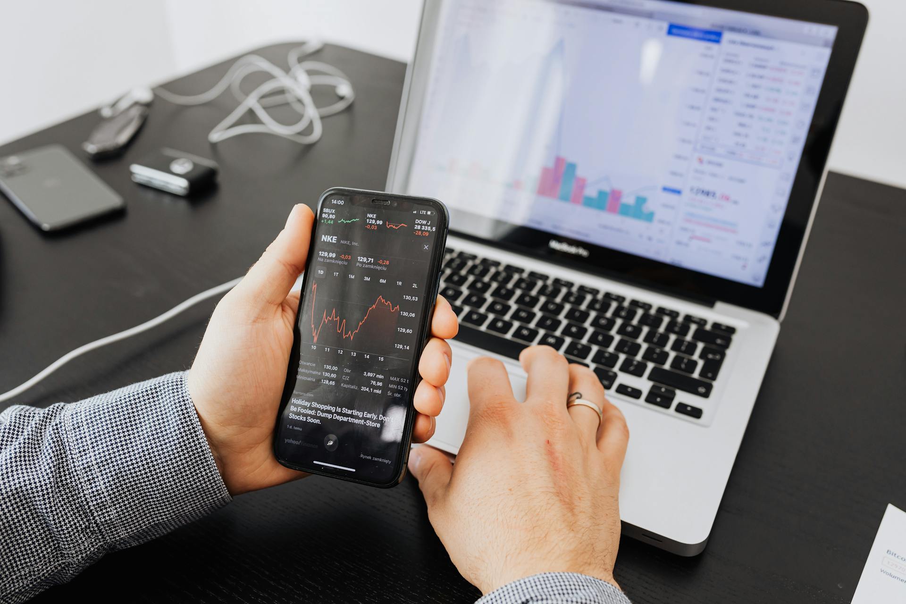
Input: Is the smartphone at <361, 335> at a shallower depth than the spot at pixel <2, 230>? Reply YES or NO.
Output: YES
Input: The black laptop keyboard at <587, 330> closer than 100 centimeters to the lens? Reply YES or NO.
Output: YES
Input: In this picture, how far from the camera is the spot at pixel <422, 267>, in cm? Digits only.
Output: 51.4
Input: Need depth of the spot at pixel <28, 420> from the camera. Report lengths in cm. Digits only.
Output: 48.4
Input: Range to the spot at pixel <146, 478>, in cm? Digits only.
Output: 47.7
